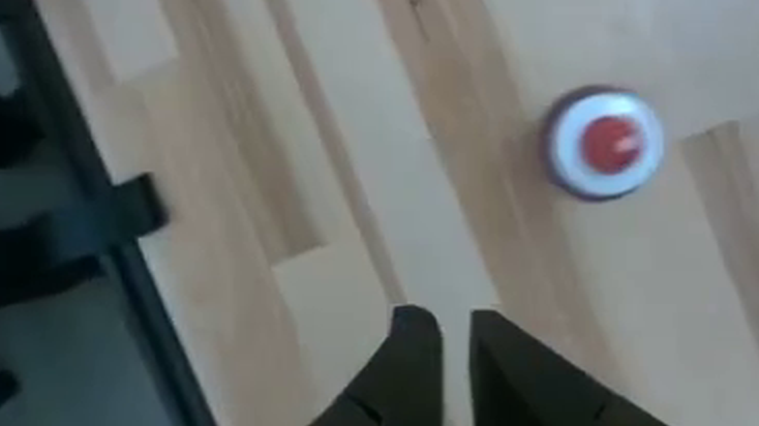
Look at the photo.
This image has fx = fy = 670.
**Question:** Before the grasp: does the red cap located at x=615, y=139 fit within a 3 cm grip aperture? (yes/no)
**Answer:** Yes.

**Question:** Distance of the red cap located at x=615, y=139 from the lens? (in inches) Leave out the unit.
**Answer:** 6.9

